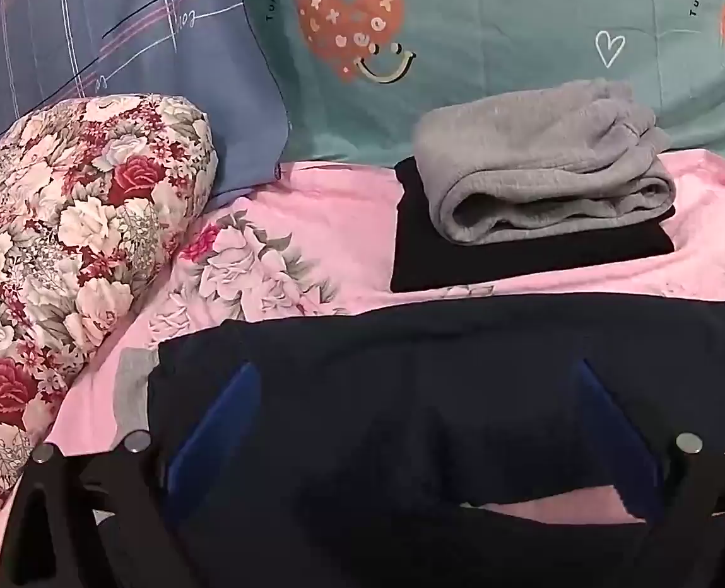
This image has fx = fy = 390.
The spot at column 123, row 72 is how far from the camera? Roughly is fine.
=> 49cm.
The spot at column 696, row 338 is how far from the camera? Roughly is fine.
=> 21cm.
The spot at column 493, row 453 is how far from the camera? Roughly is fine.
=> 20cm.
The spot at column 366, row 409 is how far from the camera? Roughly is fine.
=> 24cm.
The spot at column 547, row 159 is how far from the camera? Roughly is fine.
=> 27cm.
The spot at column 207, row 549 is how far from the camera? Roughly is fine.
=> 16cm.
